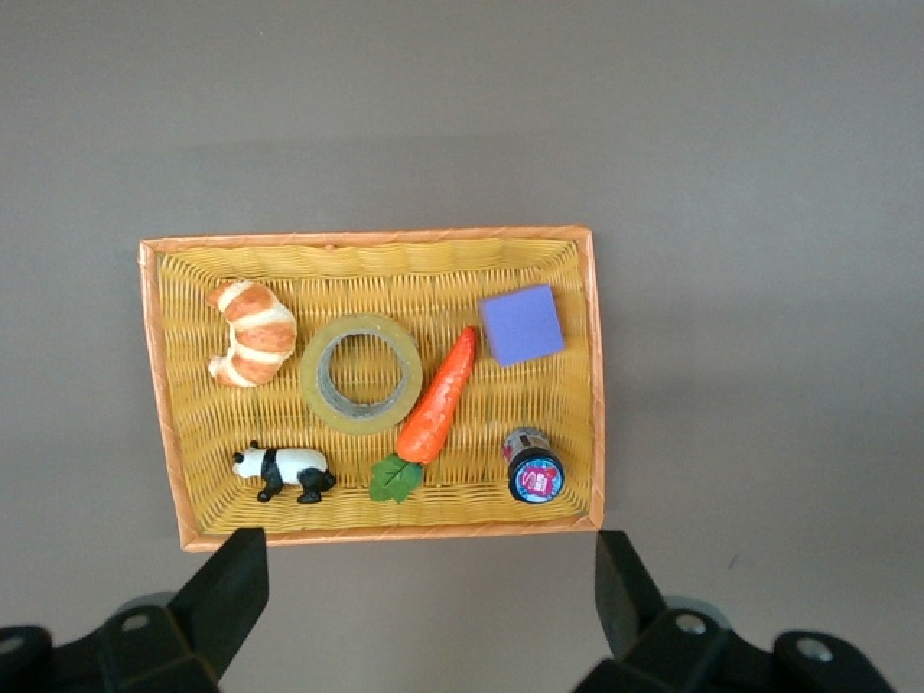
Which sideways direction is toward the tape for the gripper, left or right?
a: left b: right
a
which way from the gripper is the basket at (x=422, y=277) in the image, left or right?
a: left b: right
a
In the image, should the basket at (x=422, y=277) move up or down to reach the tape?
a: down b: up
a
